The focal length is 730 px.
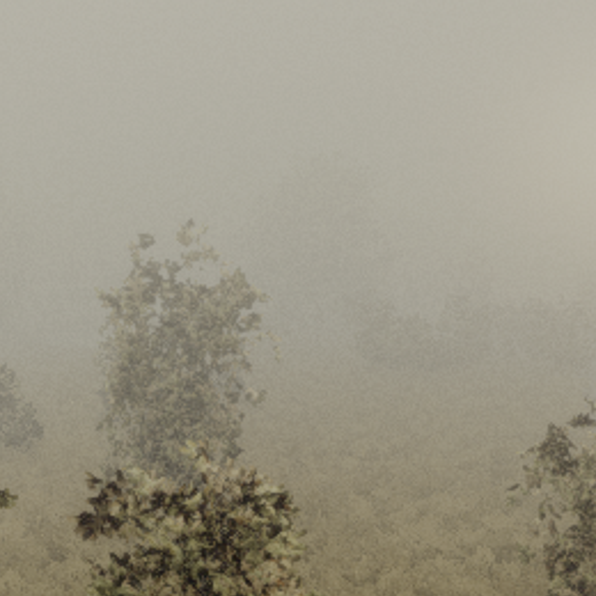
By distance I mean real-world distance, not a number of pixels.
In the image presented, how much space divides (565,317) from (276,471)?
2692 cm

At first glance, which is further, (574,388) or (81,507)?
(574,388)

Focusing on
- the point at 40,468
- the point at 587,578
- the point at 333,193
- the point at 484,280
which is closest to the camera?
the point at 587,578

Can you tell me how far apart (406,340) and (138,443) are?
88.7 feet

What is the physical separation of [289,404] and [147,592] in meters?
22.7

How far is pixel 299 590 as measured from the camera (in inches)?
361

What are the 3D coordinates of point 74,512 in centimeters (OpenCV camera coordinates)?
(-545, 504, 1779)

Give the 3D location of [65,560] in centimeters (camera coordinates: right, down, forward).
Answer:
(-492, 534, 1551)

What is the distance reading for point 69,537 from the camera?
52.5 ft

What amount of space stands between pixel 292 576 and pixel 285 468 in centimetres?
1241

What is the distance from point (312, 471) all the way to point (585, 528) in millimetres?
9585

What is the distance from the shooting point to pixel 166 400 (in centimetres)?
1713

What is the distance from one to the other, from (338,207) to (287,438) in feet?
109

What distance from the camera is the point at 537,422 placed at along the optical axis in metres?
29.5

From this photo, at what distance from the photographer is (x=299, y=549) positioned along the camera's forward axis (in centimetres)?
950

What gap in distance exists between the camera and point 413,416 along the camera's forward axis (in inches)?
1201

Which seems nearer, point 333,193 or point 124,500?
point 124,500

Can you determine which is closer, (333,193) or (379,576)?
(379,576)

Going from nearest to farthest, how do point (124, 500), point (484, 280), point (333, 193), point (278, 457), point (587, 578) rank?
point (124, 500), point (587, 578), point (278, 457), point (333, 193), point (484, 280)
